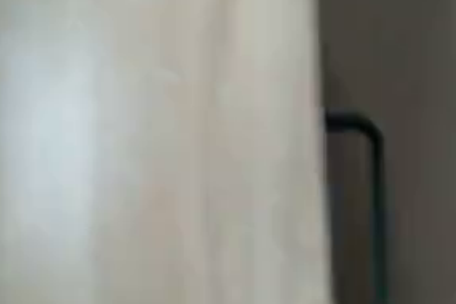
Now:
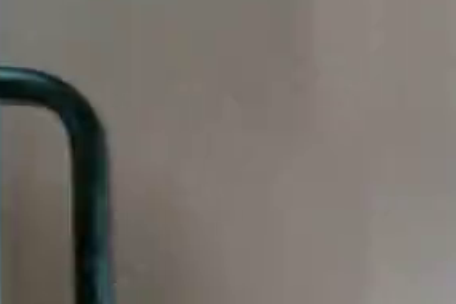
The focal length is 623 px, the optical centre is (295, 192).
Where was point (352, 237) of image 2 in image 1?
out of view
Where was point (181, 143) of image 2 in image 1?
out of view
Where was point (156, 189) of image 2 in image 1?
out of view
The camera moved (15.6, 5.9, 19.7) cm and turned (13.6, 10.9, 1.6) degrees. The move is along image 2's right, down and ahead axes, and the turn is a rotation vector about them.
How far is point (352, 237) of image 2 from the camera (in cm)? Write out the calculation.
Match in image 1: out of view, so can't triangulate
Depth ≈ 30.7 cm
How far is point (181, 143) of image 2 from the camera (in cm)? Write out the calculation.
Match in image 1: out of view, so can't triangulate
Depth ≈ 29.1 cm
